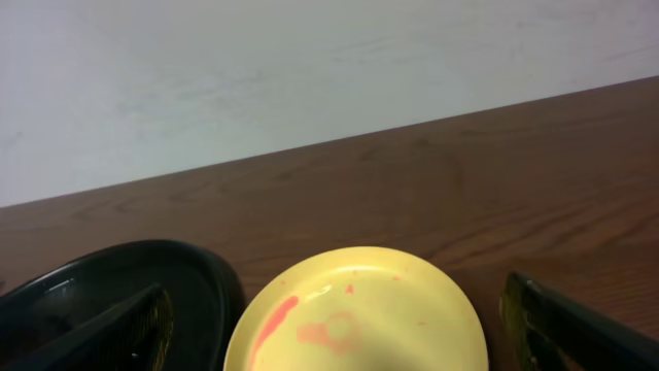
### Work out how much farther point column 133, row 35 lies from the camera than point column 498, row 225 does.
The difference in camera distance, point column 133, row 35 minus point column 498, row 225, is 0.190 m.

### Camera distance of point column 489, row 178?
Point column 489, row 178 lies at roughly 0.413 m from the camera.

### Can you tell me which is farther away, point column 80, row 304 or point column 40, row 65?
Out of point column 80, row 304 and point column 40, row 65, the one further from the camera is point column 40, row 65.

### Quick one: depth of point column 354, row 180?
Looking through the camera, point column 354, row 180 is about 0.480 m away.

### Point column 560, row 190 — depth?
Point column 560, row 190 appears at a camera distance of 0.365 m.

### Kindly provide the distance between point column 354, row 180 and point column 80, row 304.
The straight-line distance between point column 354, row 180 and point column 80, row 304 is 0.365 m.

### What's the 3D distance point column 133, row 35 to point column 40, row 65?
A string stretched from point column 133, row 35 to point column 40, row 65 would measure 0.180 m.

